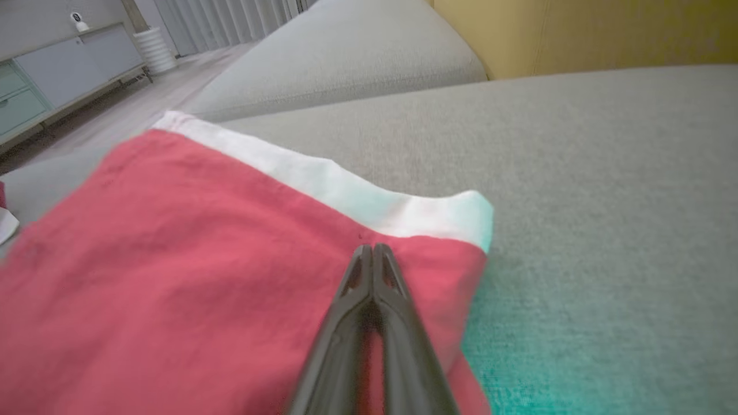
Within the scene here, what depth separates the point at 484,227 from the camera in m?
0.104

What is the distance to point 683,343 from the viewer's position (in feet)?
0.269

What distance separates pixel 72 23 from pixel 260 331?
3504mm

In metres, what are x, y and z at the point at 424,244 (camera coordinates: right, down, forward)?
(0.019, 0.005, 0.101)

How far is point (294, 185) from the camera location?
0.118 m

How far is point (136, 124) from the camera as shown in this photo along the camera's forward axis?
1.649 m

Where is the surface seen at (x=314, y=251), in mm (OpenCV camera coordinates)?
(-20, 7, 101)

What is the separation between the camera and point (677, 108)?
0.582 ft

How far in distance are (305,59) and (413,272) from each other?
545 mm

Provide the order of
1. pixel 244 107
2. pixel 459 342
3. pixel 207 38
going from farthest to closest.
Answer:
pixel 207 38 → pixel 244 107 → pixel 459 342

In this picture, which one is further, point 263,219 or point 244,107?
point 244,107

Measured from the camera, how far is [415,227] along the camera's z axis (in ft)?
0.359

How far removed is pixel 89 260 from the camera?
0.285ft

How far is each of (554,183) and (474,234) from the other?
0.069 m

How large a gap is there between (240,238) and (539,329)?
0.104m

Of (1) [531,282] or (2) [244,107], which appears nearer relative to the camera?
(1) [531,282]

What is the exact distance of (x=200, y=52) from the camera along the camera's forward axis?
10.649 feet

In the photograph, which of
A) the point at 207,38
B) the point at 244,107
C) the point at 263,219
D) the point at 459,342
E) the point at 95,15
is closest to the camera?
the point at 459,342

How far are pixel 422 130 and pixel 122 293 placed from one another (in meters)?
0.183

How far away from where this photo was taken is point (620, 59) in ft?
1.138

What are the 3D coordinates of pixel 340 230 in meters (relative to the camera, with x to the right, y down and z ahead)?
(-0.011, 0.000, 0.109)

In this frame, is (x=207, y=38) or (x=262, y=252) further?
(x=207, y=38)

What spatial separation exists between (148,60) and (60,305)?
11.671 feet
